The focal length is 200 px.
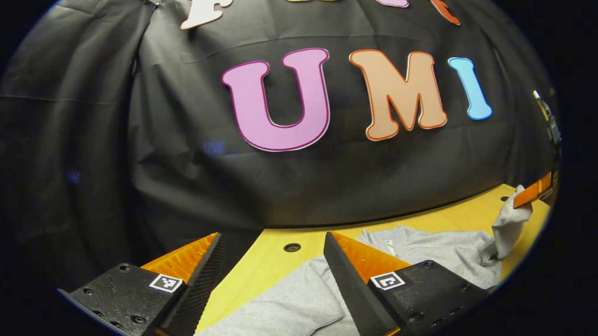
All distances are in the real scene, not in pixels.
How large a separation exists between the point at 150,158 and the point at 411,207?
90.4 centimetres

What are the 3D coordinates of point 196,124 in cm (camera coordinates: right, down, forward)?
(-32.4, -15.4, 53.8)

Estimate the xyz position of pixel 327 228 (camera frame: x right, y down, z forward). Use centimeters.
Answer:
(10.3, 24.1, 64.5)

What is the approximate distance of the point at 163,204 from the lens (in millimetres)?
538

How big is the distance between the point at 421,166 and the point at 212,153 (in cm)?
67.0

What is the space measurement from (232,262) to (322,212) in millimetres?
415

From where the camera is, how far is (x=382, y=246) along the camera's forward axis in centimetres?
45.8

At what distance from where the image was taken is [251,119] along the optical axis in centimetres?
54.2

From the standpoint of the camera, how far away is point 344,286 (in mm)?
90

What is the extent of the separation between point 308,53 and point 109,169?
72.8 cm

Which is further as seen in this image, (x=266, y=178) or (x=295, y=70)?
(x=266, y=178)

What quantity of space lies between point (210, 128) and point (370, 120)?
1.610 ft

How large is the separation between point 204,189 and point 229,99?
1.136ft

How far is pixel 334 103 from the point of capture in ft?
1.72

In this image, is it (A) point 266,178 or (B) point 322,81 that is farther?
(A) point 266,178

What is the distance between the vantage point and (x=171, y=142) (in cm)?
53.2

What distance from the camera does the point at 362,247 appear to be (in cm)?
11.7

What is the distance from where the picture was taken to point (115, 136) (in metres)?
0.39

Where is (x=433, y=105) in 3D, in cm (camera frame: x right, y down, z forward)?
(45.3, -21.4, 49.2)

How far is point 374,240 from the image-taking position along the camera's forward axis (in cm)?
48.8
